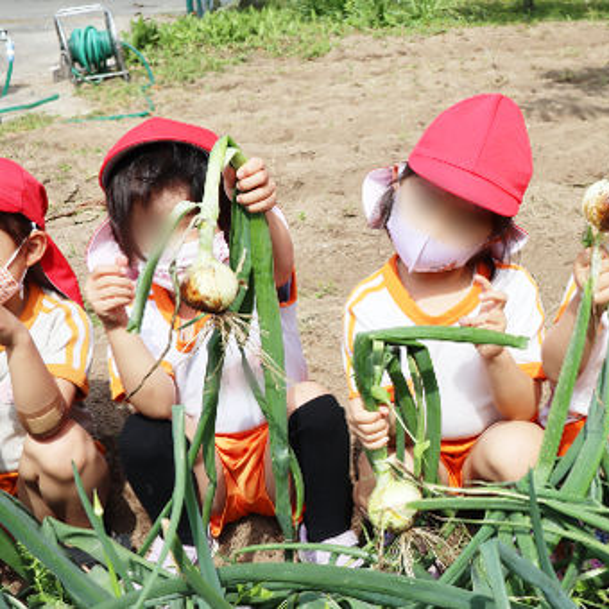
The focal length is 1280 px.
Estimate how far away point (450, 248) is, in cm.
195.5
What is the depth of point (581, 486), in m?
1.576
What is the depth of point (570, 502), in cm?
157.0
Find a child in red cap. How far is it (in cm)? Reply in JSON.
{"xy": [183, 355], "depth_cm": 205.6}
